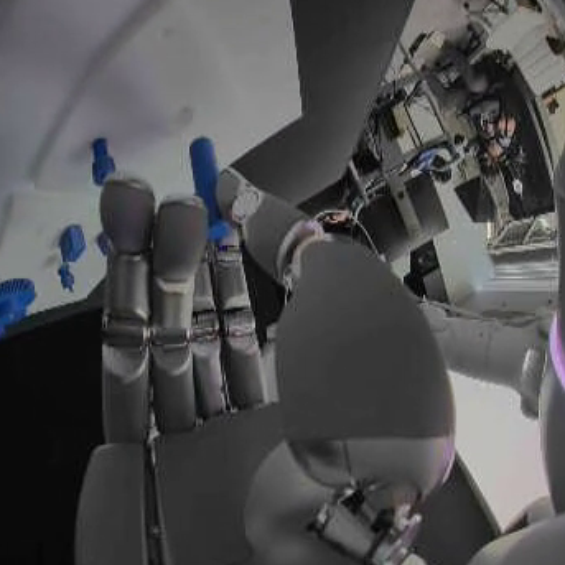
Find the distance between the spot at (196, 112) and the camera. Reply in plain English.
From where the picture was taken, the spot at (196, 112) is about 12.3 centimeters away.
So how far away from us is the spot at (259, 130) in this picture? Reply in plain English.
The spot at (259, 130) sits 19.1 centimeters from the camera.
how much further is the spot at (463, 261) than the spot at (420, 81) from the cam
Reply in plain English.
The additional distance from the camera to the spot at (463, 261), beyond the spot at (420, 81), is 159.7 centimeters.
